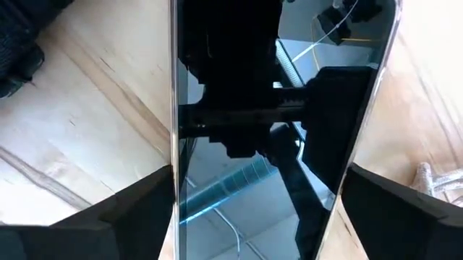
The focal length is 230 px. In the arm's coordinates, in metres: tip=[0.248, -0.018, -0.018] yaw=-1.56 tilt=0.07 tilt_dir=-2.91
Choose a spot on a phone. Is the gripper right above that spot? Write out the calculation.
Phone: at (280, 60)
Where the gripper would land: (255, 170)
Offset right in the image ~ 0.005 m
Offset up in the image ~ 0.051 m
Image right, in the arm's axes = (cos(yaw), sin(yaw)) = (cos(-1.56), sin(-1.56)) = (0.011, -1.000)
Image up, in the arm's axes = (-sin(yaw), cos(yaw)) = (1.000, 0.011)
Move = offset right * image right + offset up * image up = 0.005 * (0.011, -1.000) + 0.051 * (1.000, 0.011) = (0.051, -0.004) m
Goal = tip + move = (0.248, -0.018) + (0.051, -0.004) = (0.299, -0.022) m
Distance to move = sqrt(0.051**2 + (-0.004)**2) = 0.051 m
Lined up (within 0.02 m)? 0.051 >= 0.02, so no
